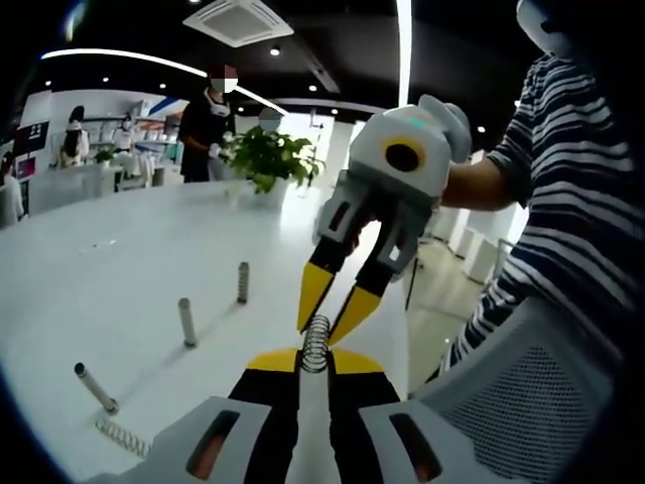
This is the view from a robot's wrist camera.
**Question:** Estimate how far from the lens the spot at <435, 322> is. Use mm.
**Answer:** Approximately 1879 mm.

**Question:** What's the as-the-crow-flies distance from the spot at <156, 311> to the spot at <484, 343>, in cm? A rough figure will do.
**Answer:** Just about 36 cm.

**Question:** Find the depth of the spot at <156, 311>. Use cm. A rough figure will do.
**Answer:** Somewhere near 20 cm.

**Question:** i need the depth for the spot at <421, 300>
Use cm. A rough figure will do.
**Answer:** Roughly 224 cm from the viewpoint.

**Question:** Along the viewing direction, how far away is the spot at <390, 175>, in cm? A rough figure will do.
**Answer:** Its depth is about 14 cm.

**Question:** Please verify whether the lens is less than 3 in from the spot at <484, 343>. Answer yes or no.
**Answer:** No

